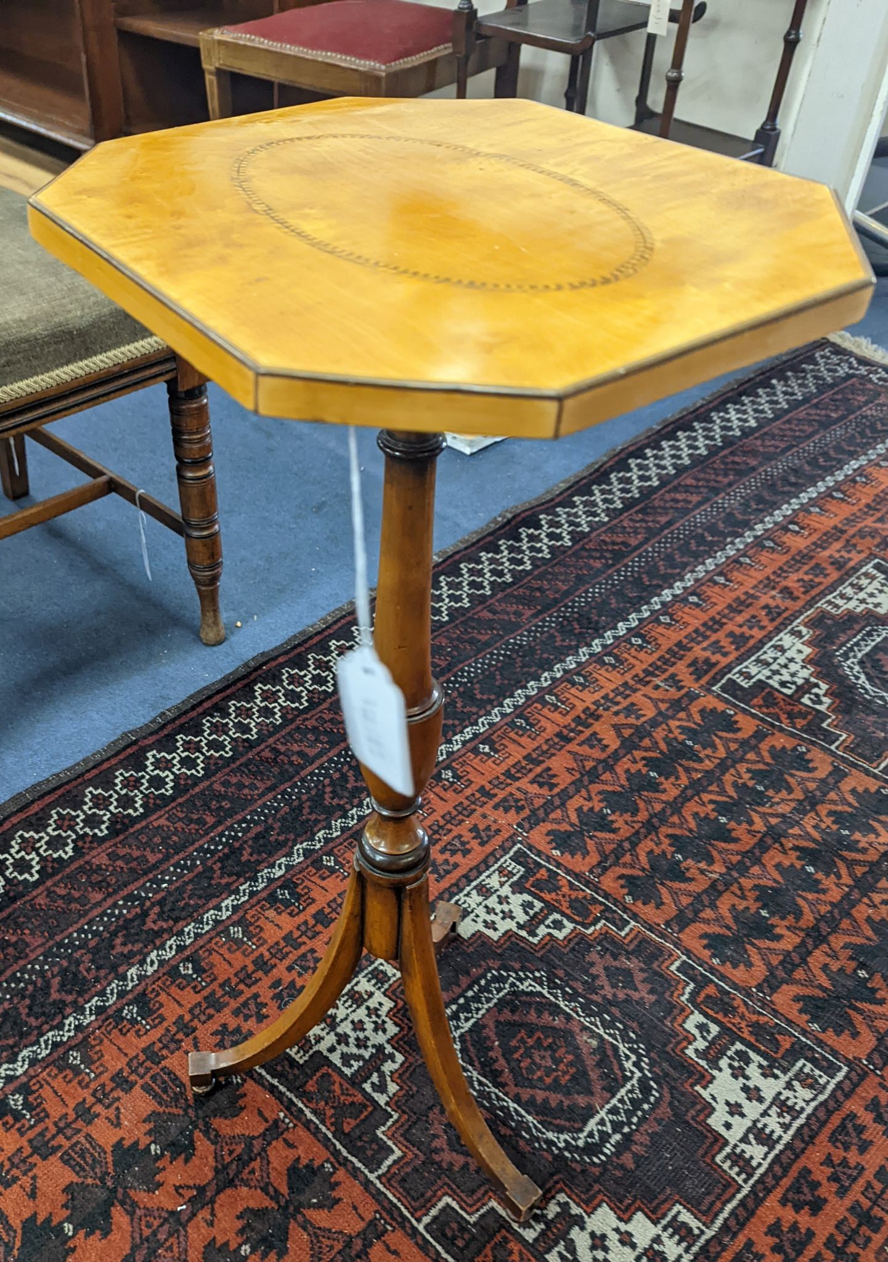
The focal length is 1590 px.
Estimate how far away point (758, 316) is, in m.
0.93
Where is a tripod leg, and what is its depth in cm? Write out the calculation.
Position in the image: (445, 1054)
Edge pixels: (402, 895), (519, 1221)
Apparent size = sqrt((519 - 402)^2 + (1221 - 895)^2) = 346 px
Physical size ≈ 26.0 cm
Depth = focal length * physical size / apparent size = 1590 * 26.0 / 346 = 119.5 cm
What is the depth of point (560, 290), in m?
0.95
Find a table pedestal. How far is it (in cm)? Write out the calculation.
Position in the image: (396, 840)
Edge pixels: (402, 437), (503, 1200)
Apparent size = sqrt((503 - 402)^2 + (1200 - 437)^2) = 770 px
Physical size ≈ 55.7 cm
Depth = focal length * physical size / apparent size = 1590 * 55.7 / 770 = 115.0 cm
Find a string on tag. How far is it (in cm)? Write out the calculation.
Position in the image: (358, 544)
Edge pixels: (351, 426), (366, 643)
Apparent size = sqrt((366 - 351)^2 + (643 - 426)^2) = 218 px
Physical size ≈ 13.4 cm
Depth = focal length * physical size / apparent size = 1590 * 13.4 / 218 = 97.7 cm
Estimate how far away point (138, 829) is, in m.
1.49
